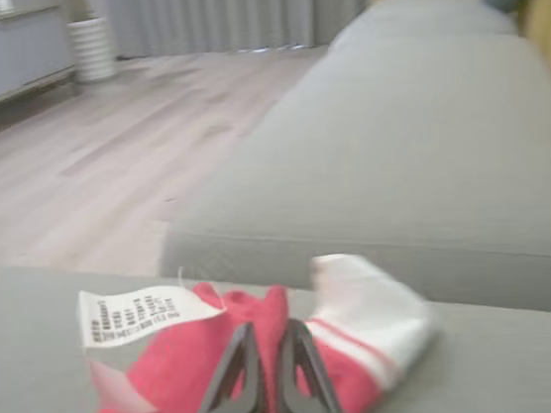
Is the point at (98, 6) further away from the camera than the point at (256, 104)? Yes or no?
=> Yes.
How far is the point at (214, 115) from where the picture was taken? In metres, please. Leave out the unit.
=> 2.32
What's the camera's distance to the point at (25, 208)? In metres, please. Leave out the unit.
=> 1.62
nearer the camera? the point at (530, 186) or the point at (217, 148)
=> point at (530, 186)
